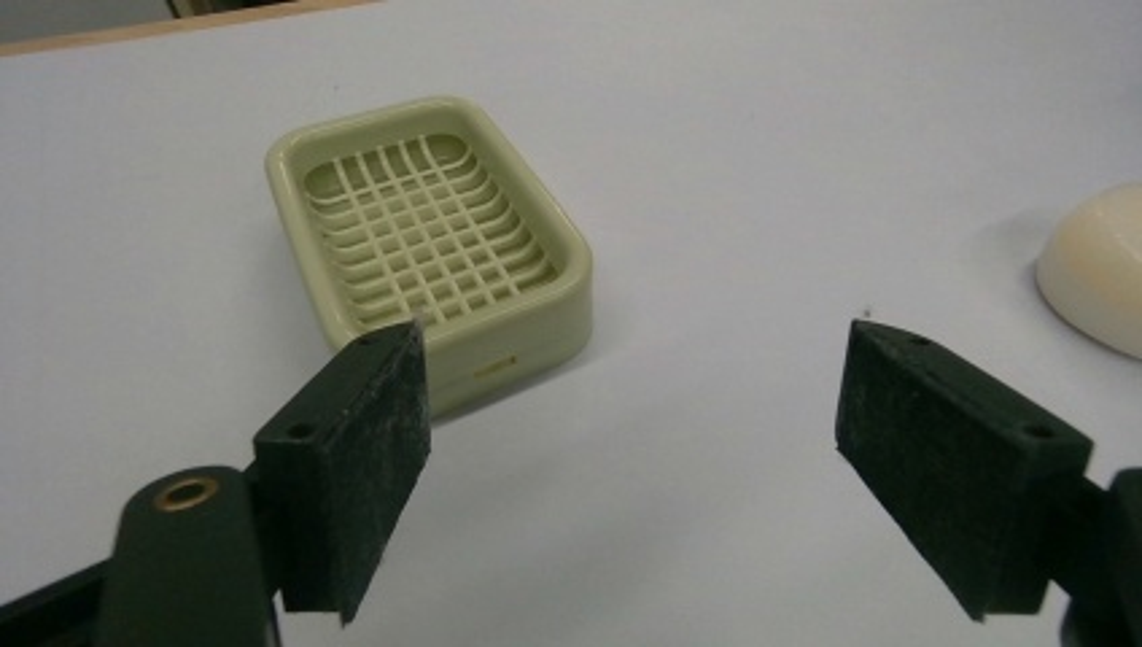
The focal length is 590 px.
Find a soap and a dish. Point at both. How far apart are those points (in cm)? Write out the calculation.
Soap: at (1097, 270), depth ~ 20.0 cm
Dish: at (432, 243), depth ~ 20.8 cm
Difference across the image ~ 23.1 cm
Depth difference = 20.8 - 20.0 = 0.8 cm
Total distance = sqrt(difference across the image**2 + depth difference**2) = sqrt(23.1**2 + 0.8**2) = 23.1 cm
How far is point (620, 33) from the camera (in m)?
0.352
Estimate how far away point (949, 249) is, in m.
0.241
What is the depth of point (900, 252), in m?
0.239
